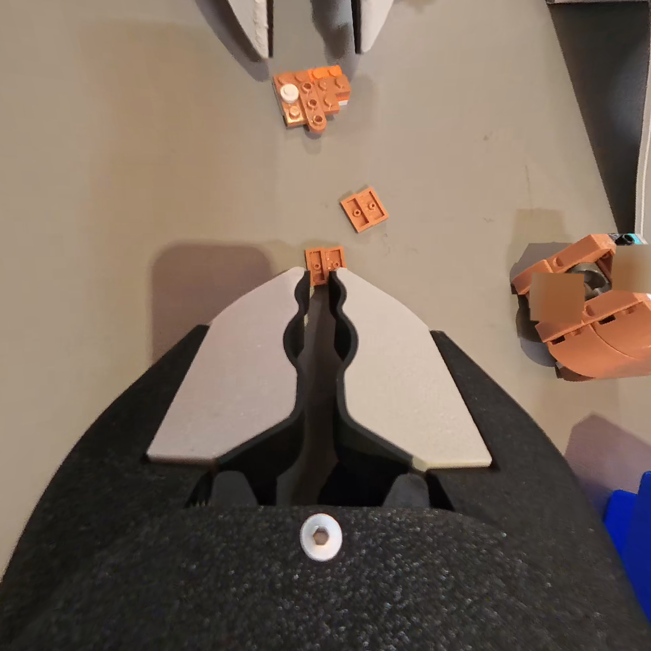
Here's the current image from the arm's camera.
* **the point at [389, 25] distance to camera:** 16.6 centimetres
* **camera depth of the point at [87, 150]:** 13.6 centimetres
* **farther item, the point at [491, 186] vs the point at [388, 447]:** The point at [491, 186]
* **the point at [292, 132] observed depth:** 15.2 centimetres
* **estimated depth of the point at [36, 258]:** 13.0 centimetres
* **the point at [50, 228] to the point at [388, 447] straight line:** 14.8 centimetres
